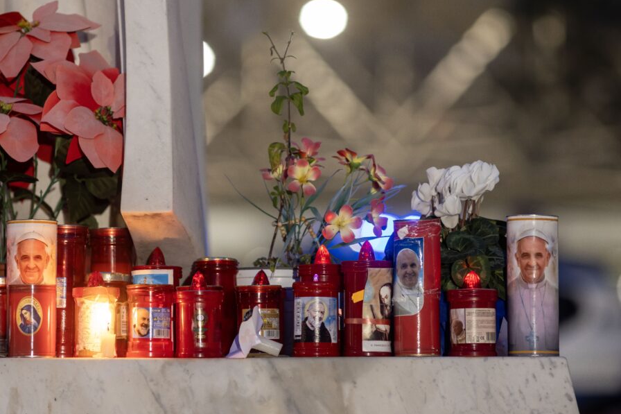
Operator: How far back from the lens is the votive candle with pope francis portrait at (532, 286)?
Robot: 1.57 m.
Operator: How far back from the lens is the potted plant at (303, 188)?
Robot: 1.73 m.
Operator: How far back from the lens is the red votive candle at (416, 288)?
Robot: 1.57 m.
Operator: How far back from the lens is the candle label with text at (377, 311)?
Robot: 1.58 m.
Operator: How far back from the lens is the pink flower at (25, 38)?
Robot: 1.79 m.
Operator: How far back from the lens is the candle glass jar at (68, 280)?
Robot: 1.66 m.
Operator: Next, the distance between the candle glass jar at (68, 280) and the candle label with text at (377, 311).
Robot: 0.41 m.
